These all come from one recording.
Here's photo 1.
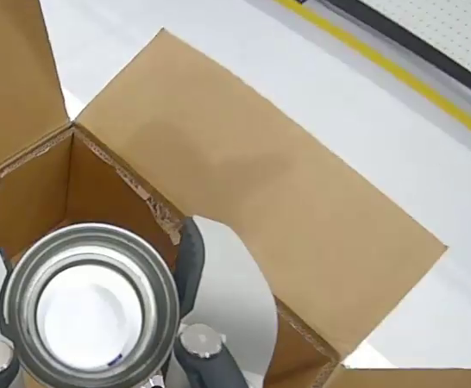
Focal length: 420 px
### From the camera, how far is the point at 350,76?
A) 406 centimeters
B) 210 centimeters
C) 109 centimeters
B

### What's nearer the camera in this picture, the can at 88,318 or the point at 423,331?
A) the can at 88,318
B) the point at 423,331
A

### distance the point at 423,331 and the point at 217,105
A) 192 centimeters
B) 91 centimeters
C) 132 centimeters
C

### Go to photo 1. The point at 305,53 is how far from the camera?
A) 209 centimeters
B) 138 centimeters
A

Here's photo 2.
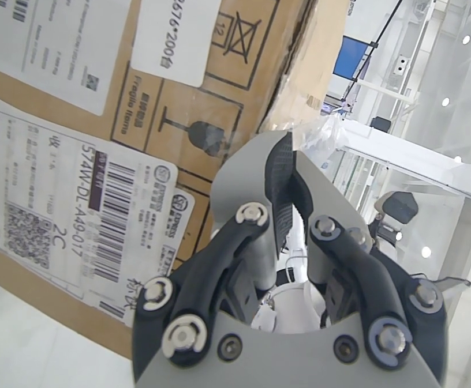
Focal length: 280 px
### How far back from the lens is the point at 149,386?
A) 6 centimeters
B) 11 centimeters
A

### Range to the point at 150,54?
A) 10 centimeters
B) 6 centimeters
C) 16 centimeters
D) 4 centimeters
A

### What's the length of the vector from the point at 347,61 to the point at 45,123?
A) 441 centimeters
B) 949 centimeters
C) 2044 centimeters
A

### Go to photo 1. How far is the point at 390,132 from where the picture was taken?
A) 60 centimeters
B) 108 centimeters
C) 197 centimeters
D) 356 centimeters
C

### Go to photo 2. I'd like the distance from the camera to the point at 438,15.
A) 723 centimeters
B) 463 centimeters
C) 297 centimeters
B

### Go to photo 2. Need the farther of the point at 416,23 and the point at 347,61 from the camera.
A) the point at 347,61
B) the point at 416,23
B

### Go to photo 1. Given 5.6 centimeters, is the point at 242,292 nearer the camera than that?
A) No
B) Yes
A

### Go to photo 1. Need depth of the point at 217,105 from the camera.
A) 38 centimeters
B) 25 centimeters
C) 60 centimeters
A

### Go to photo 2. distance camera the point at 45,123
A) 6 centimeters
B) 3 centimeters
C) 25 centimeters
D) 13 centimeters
D

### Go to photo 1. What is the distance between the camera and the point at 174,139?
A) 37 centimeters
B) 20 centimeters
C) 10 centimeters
A

